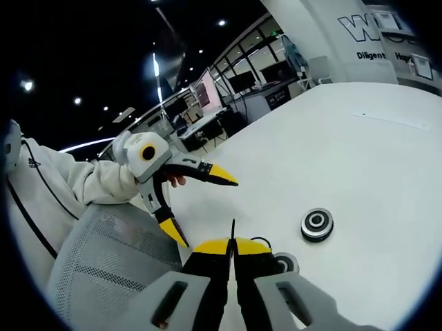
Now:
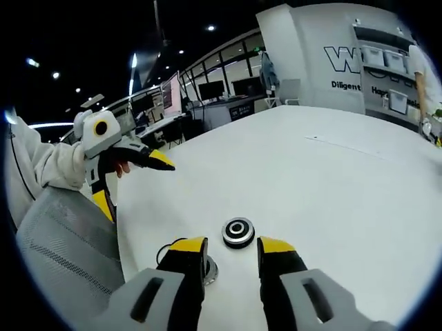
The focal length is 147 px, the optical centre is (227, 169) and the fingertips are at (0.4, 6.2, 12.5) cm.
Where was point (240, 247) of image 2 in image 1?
[320, 241]
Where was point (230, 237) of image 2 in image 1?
[310, 231]
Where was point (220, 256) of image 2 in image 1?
[299, 252]
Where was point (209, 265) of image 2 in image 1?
[283, 263]
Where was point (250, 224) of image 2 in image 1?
[329, 215]
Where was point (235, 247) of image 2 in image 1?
[315, 240]
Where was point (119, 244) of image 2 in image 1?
[180, 251]
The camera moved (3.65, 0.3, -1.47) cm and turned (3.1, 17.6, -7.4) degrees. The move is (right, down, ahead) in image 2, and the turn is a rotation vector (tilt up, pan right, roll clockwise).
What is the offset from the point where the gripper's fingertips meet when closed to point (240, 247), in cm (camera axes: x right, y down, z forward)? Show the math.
Match in image 1: (320, 241)
Lens distortion: too large to triangulate
Depth by eye ≈ 17.1 cm
Right of the camera ≈ 1.8 cm
Down from the camera ≈ 10.2 cm
From the fingertips = (right, down, depth) − fingertips = (1.8, 10.2, 17.1) − (0.4, 6.2, 12.5) = (1.4, 4.0, 4.6) cm
Between the fingers? no
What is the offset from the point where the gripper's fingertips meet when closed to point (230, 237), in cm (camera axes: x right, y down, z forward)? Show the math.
Match in image 1: (310, 231)
Lens distortion: too large to triangulate
Depth by eye ≈ 17.3 cm
Right of the camera ≈ 0.4 cm
Down from the camera ≈ 8.7 cm
From the fingertips = (right, down, depth) − fingertips = (0.4, 8.7, 17.3) − (0.4, 6.2, 12.5) = (0.0, 2.5, 4.8) cm
Between the fingers? no
